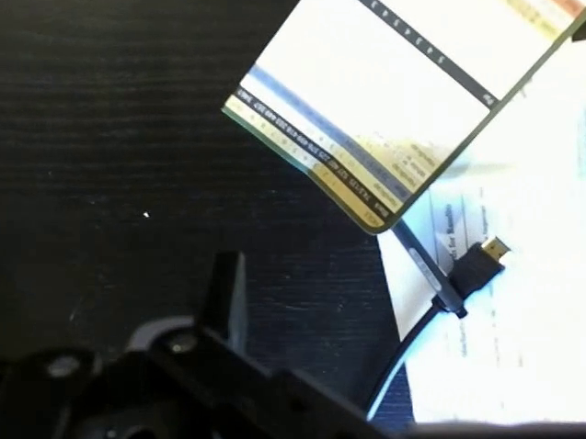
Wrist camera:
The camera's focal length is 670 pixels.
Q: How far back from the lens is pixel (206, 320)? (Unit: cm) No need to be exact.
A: Looks like 13 centimetres.
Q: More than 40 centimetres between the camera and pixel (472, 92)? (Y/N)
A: N
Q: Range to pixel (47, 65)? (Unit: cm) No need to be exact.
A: About 38 centimetres from the camera.
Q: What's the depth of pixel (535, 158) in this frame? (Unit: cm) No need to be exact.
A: Approximately 32 centimetres.
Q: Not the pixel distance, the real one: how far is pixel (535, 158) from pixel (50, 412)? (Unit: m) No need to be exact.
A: Looks like 0.28 metres.
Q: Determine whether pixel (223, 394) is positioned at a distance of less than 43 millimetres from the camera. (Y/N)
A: N
